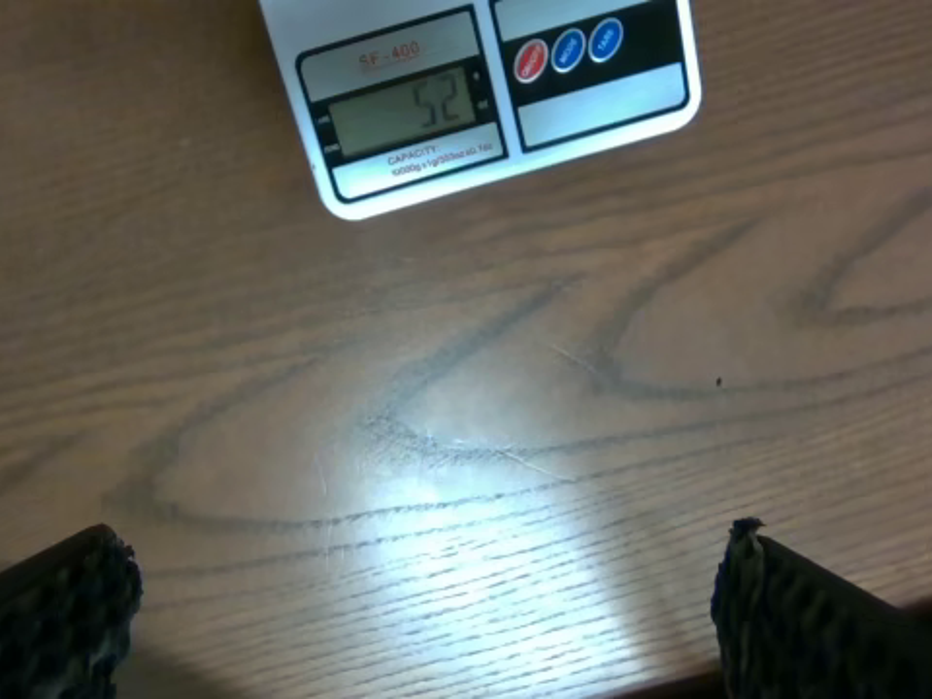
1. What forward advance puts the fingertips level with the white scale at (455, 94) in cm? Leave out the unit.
18.1
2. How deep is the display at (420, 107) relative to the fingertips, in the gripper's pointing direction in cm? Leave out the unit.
17.9
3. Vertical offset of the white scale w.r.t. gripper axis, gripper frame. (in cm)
up by 5.5
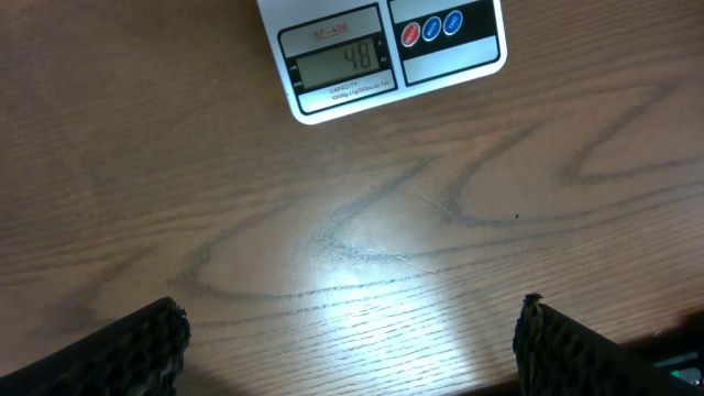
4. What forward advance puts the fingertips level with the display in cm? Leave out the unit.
17.9
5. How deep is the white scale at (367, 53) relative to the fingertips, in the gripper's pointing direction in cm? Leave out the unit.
18.1
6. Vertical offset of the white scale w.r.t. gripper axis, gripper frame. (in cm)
up by 5.5
